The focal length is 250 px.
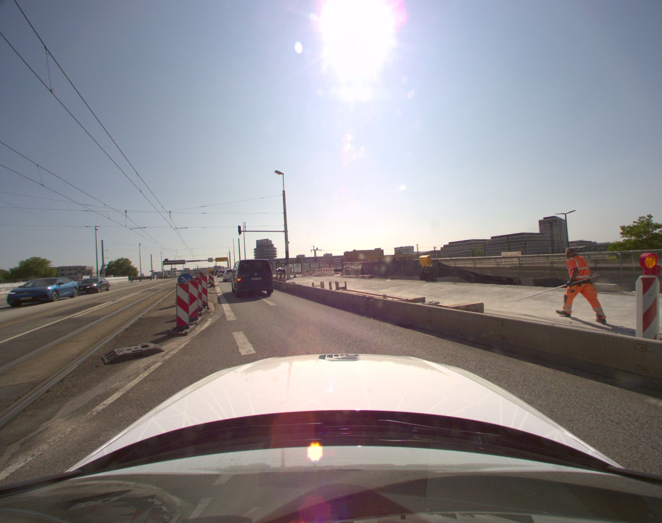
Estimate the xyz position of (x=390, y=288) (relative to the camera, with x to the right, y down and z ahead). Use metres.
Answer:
(3.12, 1.58, 13.98)

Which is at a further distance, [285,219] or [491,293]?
[285,219]

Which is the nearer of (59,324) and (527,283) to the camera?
(59,324)

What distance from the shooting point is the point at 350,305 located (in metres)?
8.36

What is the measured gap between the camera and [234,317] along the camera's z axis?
7782 mm

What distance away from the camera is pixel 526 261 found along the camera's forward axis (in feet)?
40.1

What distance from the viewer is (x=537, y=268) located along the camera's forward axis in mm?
11765

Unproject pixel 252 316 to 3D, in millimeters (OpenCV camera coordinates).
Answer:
(-2667, 1794, 7959)

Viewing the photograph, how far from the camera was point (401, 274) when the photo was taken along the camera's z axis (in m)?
19.6

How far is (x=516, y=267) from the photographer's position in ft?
41.2

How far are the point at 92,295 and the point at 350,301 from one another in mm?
22057

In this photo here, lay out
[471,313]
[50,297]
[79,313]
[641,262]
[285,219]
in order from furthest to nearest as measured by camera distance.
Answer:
[285,219] > [50,297] > [79,313] > [641,262] > [471,313]

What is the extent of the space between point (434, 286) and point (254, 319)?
9.77 m

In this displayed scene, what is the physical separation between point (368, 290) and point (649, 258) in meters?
10.7

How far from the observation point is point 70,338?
19.6 ft

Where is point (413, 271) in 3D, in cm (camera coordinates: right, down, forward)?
(582, 86, 1847)

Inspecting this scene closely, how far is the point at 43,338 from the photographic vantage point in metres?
6.12

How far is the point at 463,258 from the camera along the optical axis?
48.9 feet

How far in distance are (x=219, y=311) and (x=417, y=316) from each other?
692 centimetres

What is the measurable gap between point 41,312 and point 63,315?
2.56 metres

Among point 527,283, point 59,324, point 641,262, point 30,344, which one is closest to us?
point 30,344

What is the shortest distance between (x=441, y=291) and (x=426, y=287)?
1.53 metres

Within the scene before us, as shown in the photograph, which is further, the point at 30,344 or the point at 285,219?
the point at 285,219
